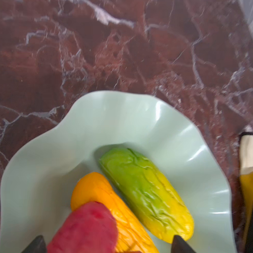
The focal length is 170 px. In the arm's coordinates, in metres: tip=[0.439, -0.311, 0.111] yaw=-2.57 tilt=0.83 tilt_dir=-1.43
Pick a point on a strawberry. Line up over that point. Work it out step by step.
Strawberry: pixel (84, 241)
Spot straight below the gripper: (93, 239)
Gap right in the picture ≈ -0.006 m
Gap up in the picture ≈ -0.001 m
Picture right, in the arm's axes = (cos(yaw), sin(yaw)) = (cos(-2.57), sin(-2.57)) = (-0.841, -0.541)
Picture up, in the arm's axes = (-sin(yaw), cos(yaw)) = (0.541, -0.841)
Move = gap right × picture right + gap up × picture up = -0.006 × (-0.841, -0.541) + (-0.001) × (0.541, -0.841) = (0.005, 0.004) m
Goal = tip + move = (0.439, -0.311) + (0.005, 0.004) = (0.444, -0.307) m
Distance to move = √(0.005² + 0.004²) = 0.006 m
Lined up already (within 0.02 m)? 0.006 < 0.02, so yes
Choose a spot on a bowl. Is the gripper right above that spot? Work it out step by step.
Bowl: pixel (129, 113)
Spot straight below the gripper: (93, 239)
Gap right in the picture ≈ 0.042 m
Gap up in the picture ≈ 0.098 m
Picture right, in the arm's axes = (cos(yaw), sin(yaw)) = (cos(-2.57), sin(-2.57)) = (-0.841, -0.541)
Picture up, in the arm's axes = (-sin(yaw), cos(yaw)) = (0.541, -0.841)
Move = gap right × picture right + gap up × picture up = 0.042 × (-0.841, -0.541) + 0.098 × (0.541, -0.841) = (0.018, -0.105) m
Goal = tip + move = (0.439, -0.311) + (0.018, -0.105) = (0.457, -0.416) m
Distance to move = √(0.018² + (-0.105)²) = 0.107 m
Lined up (within 0.02 m)? 0.107 ≥ 0.02, so no
